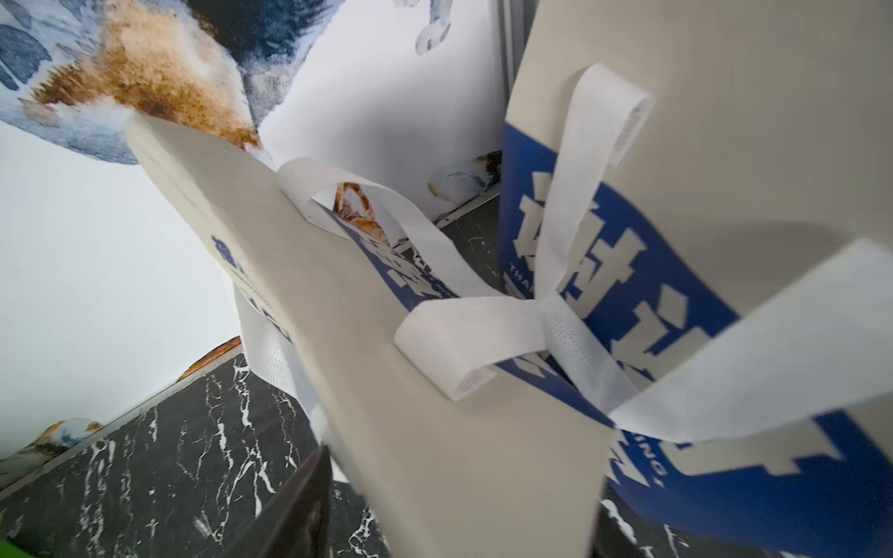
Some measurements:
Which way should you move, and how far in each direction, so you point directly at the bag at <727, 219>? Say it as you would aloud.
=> Right by nine centimetres; up by six centimetres.
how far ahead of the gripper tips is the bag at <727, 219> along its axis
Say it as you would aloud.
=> Three centimetres.
